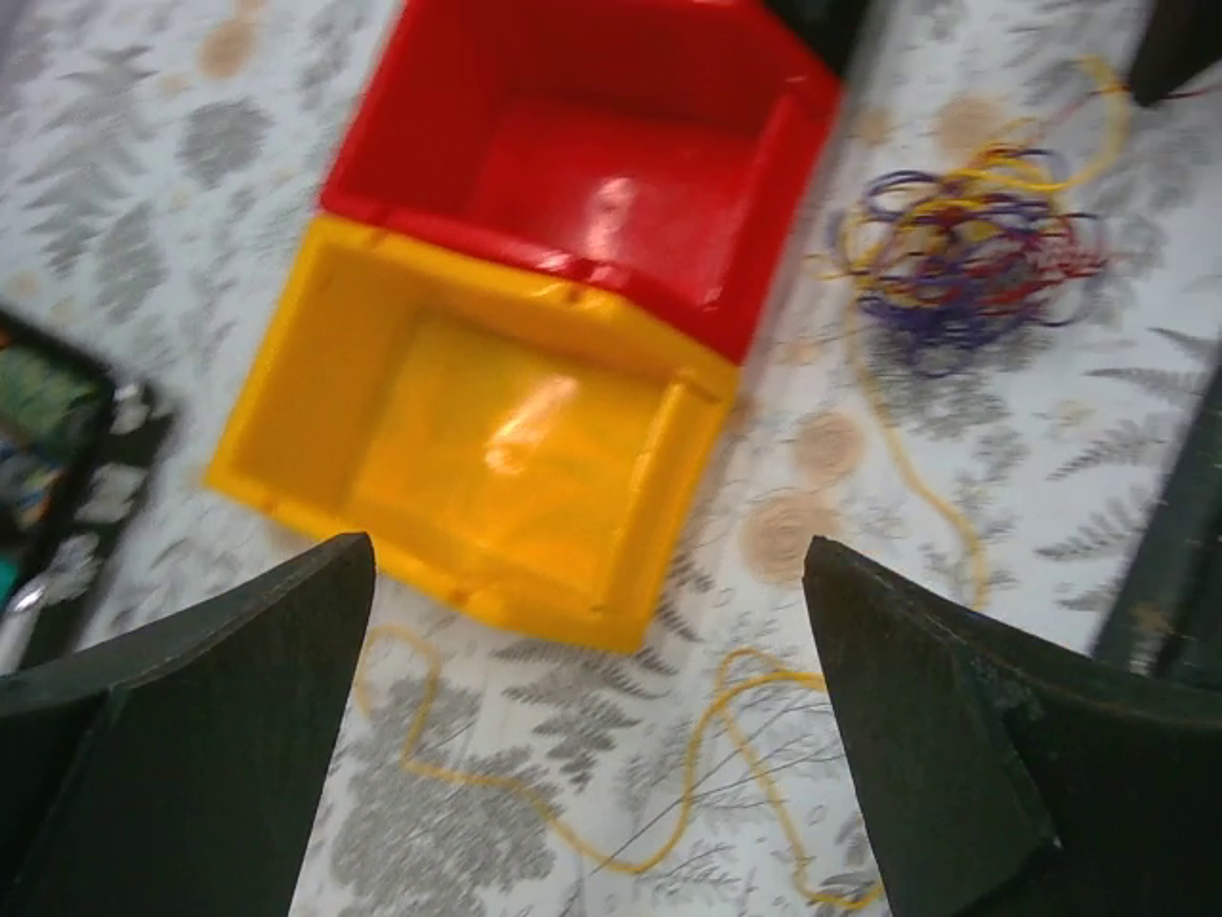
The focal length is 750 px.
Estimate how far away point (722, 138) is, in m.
0.338
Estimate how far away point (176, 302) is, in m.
0.418
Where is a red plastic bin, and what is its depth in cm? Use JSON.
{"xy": [621, 148], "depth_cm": 35.3}
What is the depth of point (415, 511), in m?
0.352
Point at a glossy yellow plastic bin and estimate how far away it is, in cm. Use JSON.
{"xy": [493, 419], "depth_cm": 35.0}
